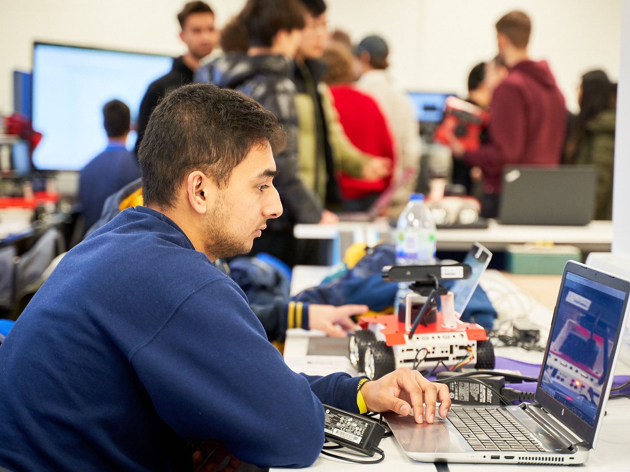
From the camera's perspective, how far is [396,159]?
394 centimetres

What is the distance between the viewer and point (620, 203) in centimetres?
167

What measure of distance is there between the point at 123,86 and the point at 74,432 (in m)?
4.78

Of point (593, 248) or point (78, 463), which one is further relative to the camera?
point (593, 248)

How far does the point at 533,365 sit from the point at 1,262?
2659 mm

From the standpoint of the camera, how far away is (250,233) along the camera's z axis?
3.86ft

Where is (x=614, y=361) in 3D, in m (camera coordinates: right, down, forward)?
(0.45, 0.19, 0.99)

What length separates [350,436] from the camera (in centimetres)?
112

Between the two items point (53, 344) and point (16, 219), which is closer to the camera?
point (53, 344)

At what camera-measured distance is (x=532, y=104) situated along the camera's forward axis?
11.8 ft

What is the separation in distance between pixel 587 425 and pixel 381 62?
345 centimetres

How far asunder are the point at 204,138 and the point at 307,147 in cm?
224

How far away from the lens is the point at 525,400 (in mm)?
1288

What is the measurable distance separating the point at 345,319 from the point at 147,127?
86 cm

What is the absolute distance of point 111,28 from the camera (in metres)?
6.19

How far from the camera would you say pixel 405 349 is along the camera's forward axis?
1445mm

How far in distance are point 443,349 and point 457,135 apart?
324cm

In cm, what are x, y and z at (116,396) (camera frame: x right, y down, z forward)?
(-29, 24, 102)

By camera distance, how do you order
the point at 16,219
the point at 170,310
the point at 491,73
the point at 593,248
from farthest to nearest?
the point at 491,73
the point at 16,219
the point at 593,248
the point at 170,310

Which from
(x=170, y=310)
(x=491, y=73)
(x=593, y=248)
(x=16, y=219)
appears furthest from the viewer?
(x=491, y=73)

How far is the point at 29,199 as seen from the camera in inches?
167

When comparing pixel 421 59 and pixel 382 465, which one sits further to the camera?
pixel 421 59

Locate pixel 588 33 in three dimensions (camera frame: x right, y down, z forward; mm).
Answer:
(3066, -2277, 7370)
